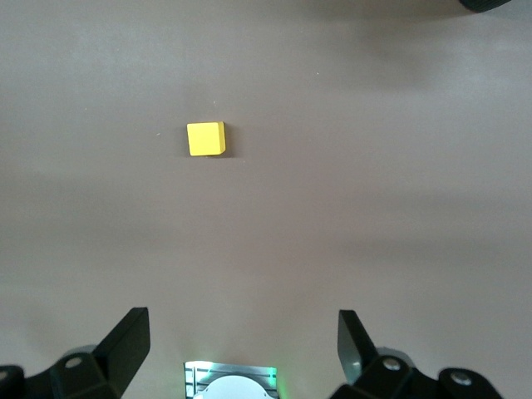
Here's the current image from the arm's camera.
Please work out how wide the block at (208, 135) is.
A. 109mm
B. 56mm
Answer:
B.
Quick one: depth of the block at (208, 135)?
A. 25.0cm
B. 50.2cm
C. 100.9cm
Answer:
B.
